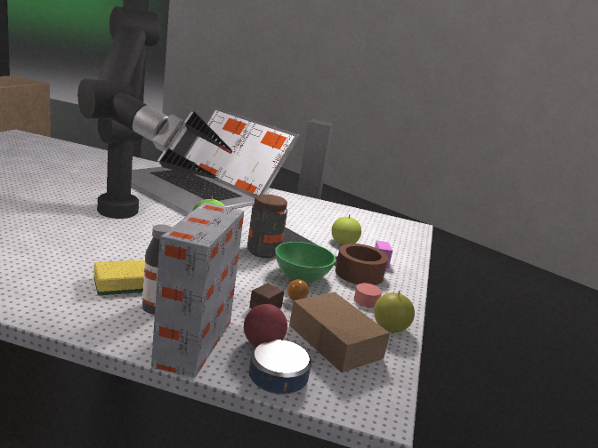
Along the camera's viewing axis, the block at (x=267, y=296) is 0.90 m out.
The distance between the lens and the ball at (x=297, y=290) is 0.95 m.
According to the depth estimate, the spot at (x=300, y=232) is 1.29 m from the camera.
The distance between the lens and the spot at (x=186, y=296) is 0.69 m.
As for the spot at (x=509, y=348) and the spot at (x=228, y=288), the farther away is the spot at (x=509, y=348).
